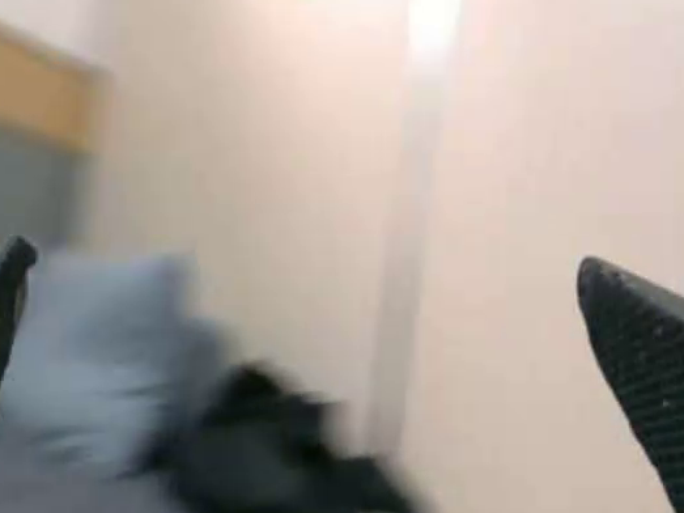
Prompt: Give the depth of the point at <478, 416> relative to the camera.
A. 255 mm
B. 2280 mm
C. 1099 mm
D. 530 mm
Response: C. 1099 mm

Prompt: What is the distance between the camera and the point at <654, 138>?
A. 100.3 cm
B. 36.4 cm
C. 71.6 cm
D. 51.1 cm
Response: A. 100.3 cm

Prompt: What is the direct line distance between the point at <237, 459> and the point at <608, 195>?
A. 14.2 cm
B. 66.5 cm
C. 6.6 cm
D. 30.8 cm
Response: B. 66.5 cm

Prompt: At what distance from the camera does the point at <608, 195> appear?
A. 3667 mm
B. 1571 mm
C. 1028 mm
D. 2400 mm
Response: C. 1028 mm

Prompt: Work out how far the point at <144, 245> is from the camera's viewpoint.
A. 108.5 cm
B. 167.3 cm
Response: B. 167.3 cm

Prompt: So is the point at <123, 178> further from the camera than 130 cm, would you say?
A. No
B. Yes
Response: B. Yes

